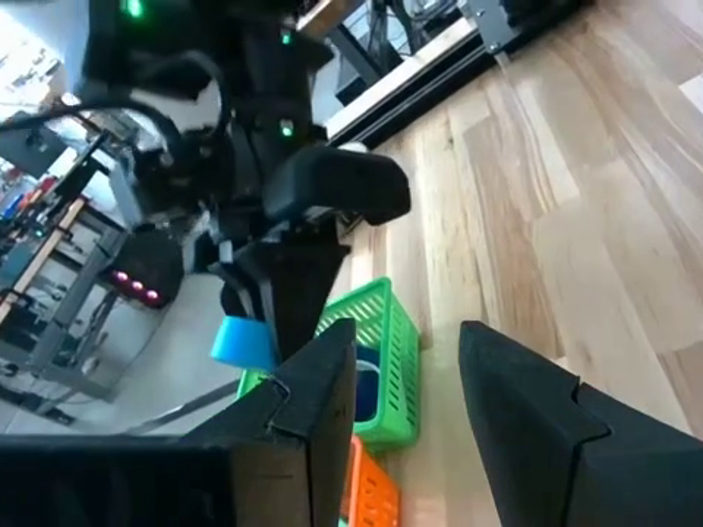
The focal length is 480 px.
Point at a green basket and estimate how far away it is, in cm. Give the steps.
Location: (387, 334)
Opposite edges: (352, 292), (409, 442)
Apparent size = √((409 - 352)² + (442 - 292)²) = 160 px
Real size ≈ 11.6 cm
Distance = focal length × real size / apparent size = 480 × 11.6 / 160 = 34.8 cm
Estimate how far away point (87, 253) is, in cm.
344.5
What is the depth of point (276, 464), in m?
0.042
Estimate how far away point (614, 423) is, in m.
0.062
